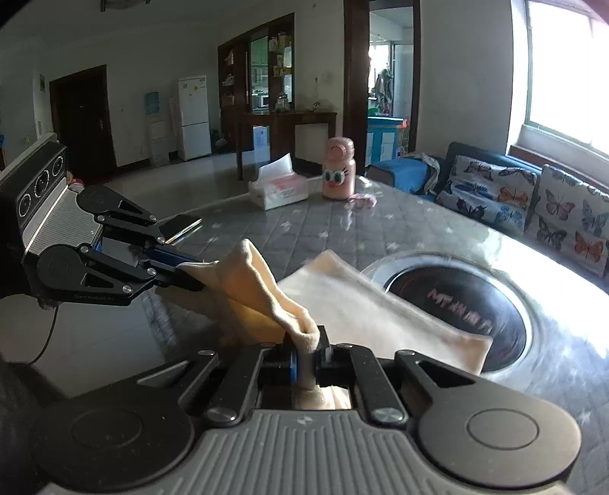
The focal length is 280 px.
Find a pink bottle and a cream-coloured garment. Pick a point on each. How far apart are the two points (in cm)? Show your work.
Pink bottle: pixel (339, 164), depth ≈ 64.4 cm
Cream-coloured garment: pixel (356, 312), depth ≈ 35.9 cm
Offset across the image ≈ 30.0 cm
Depth offset = 64.4 - 35.9 = 28.5 cm
Total distance = √(offset across the image² + depth offset²) = √(30.0² + 28.5²) = 41.4 cm
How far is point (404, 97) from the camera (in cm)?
363.2
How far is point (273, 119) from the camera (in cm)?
255.6
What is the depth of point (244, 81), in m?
3.848
